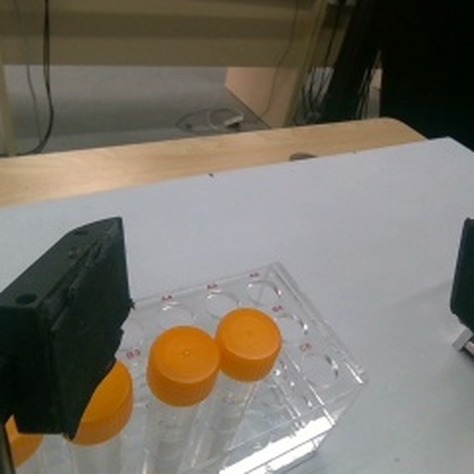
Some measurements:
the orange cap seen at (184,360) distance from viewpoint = 12 centimetres
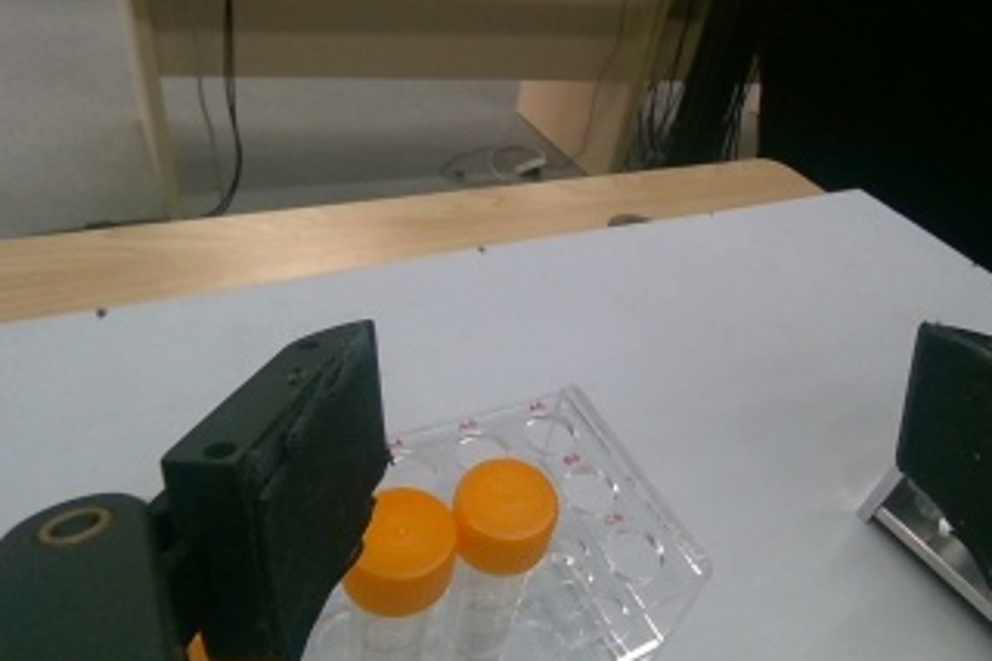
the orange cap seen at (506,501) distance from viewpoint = 13 centimetres
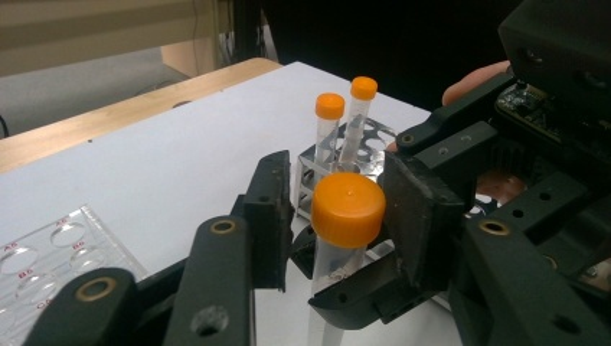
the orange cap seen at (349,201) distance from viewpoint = 8 centimetres
